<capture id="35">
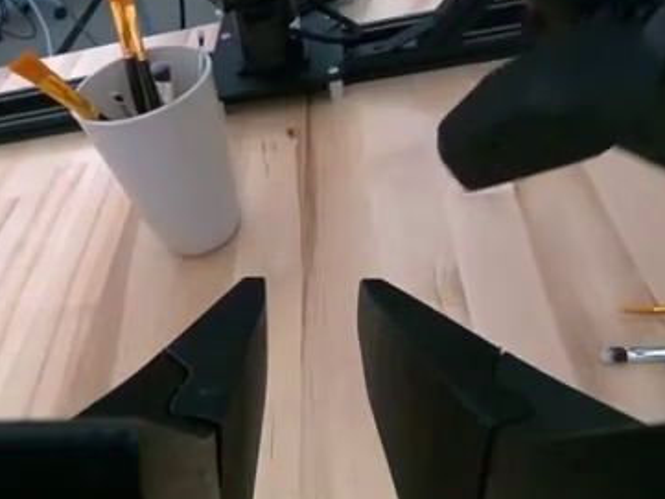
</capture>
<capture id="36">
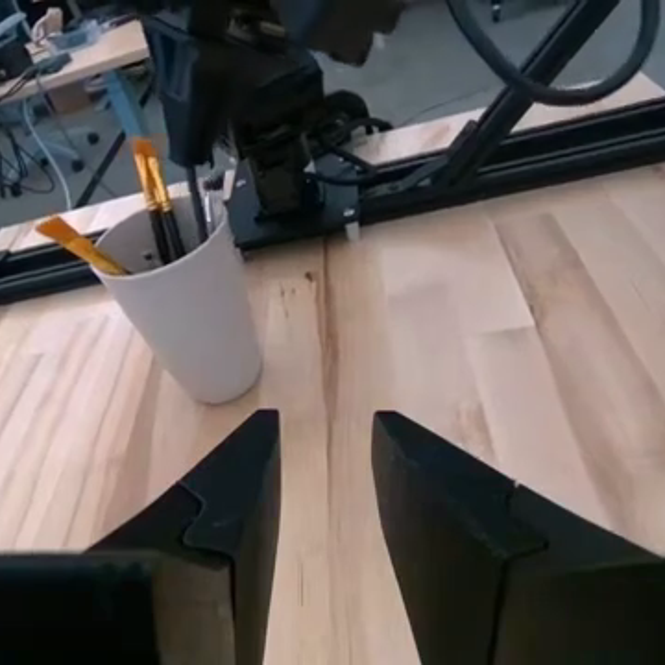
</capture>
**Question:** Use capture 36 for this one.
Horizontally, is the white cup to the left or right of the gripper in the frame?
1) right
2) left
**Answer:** 2)

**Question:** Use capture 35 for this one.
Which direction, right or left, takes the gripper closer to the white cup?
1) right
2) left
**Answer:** 2)

